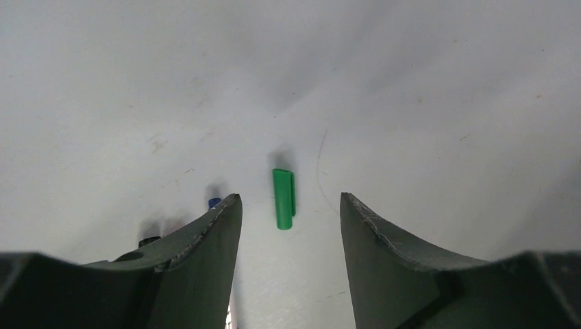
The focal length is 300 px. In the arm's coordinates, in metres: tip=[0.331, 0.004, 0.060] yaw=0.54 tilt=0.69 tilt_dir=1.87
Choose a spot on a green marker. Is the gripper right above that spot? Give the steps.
Green marker: at (283, 176)
Going straight down, the gripper lands at: (276, 180)
Offset right in the picture ~ 0.004 m
Offset up in the picture ~ 0.003 m
Picture right, in the arm's axes = (cos(yaw), sin(yaw)) = (cos(0.54), sin(0.54)) = (0.858, 0.514)
Picture up, in the arm's axes = (-sin(yaw), cos(yaw)) = (-0.514, 0.858)
Move = offset right * picture right + offset up * picture up = 0.004 * (0.858, 0.514) + 0.003 * (-0.514, 0.858) = (0.002, 0.005) m
Goal = tip + move = (0.331, 0.004) + (0.002, 0.005) = (0.333, 0.009) m
Distance to move = sqrt(0.002**2 + 0.005**2) = 0.005 m
Lined up (within 0.02 m)? 0.005 < 0.02, so yes
